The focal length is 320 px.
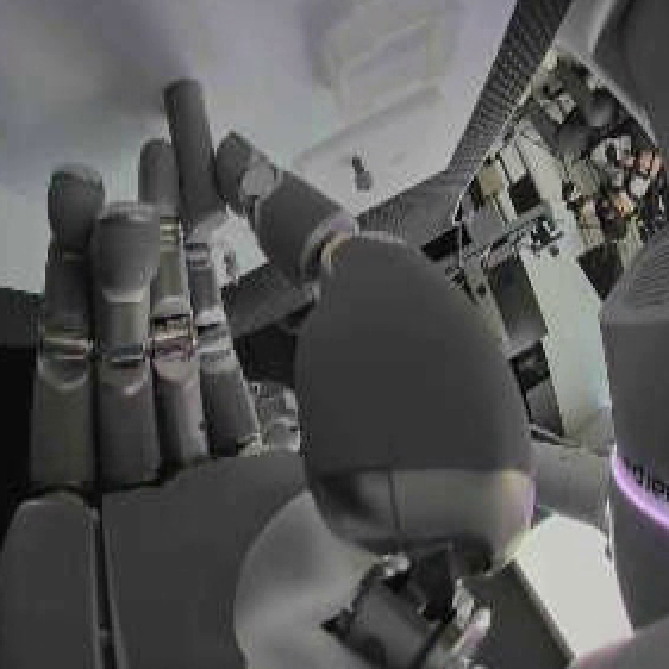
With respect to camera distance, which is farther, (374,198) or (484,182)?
(484,182)

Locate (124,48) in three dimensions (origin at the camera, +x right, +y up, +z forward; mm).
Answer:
(-71, 80, 76)

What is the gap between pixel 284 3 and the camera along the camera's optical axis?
94mm

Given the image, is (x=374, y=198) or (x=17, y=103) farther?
(x=374, y=198)

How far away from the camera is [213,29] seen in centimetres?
9.0

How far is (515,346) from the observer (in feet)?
4.15

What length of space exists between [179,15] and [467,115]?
0.26m

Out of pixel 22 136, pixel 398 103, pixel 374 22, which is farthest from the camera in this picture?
pixel 398 103

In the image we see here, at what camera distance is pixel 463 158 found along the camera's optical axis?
13.77 inches

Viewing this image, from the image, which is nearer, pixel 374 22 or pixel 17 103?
pixel 17 103

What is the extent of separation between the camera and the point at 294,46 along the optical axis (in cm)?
11.6

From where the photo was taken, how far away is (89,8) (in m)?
0.06

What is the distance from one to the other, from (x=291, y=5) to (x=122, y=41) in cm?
6.7

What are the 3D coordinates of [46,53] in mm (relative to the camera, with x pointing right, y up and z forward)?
(-93, 72, 58)

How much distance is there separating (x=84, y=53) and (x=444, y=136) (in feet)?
0.92

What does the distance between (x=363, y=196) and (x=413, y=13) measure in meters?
0.18

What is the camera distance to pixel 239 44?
0.333 feet

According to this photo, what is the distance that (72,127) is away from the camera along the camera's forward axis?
89 millimetres

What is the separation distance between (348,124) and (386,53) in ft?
0.16

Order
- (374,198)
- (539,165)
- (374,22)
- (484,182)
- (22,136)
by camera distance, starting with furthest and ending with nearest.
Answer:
1. (539,165)
2. (484,182)
3. (374,198)
4. (374,22)
5. (22,136)

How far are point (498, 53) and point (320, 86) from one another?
14.8cm

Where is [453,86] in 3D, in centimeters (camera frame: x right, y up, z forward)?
(9.2, 13.5, 19.6)

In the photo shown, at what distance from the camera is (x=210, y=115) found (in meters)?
0.13
